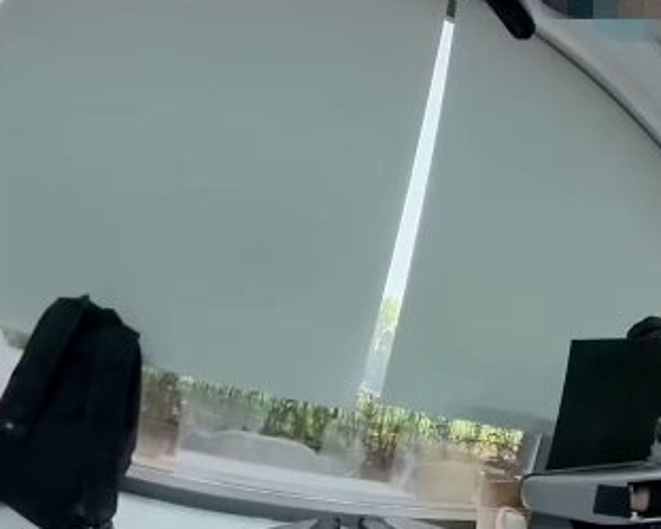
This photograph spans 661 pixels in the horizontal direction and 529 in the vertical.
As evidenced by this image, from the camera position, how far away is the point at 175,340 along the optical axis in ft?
2.288

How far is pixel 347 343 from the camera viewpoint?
0.782 meters

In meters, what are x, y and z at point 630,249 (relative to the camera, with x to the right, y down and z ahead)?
(1.301, -0.156, 1.125)

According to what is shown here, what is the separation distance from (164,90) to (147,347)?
0.693 meters

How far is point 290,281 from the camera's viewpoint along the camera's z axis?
0.786 metres

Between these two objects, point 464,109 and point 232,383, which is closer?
point 232,383

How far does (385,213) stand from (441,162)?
0.858ft

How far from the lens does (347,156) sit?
901 millimetres

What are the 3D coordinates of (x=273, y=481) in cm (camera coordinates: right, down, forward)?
(-19.7, 68.2, 85.8)

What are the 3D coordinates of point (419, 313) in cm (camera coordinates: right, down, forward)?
(23.6, 12.3, 82.2)

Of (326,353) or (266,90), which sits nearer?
(326,353)

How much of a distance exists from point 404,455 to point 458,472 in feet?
0.785

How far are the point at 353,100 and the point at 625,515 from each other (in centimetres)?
105.6

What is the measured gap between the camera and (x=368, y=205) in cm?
87.9

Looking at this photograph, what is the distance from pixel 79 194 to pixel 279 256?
21.20 inches

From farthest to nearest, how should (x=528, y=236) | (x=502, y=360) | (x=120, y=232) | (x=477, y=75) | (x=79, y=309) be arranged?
(x=477, y=75) → (x=528, y=236) → (x=502, y=360) → (x=120, y=232) → (x=79, y=309)

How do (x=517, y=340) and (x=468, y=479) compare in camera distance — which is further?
(x=468, y=479)

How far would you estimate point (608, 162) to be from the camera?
1211mm

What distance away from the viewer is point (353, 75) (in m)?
0.978

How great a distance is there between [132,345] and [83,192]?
42.6cm

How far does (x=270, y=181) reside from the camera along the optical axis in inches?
32.95

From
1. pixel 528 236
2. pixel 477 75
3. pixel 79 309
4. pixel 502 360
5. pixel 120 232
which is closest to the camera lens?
pixel 79 309

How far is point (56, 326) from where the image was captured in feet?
1.883
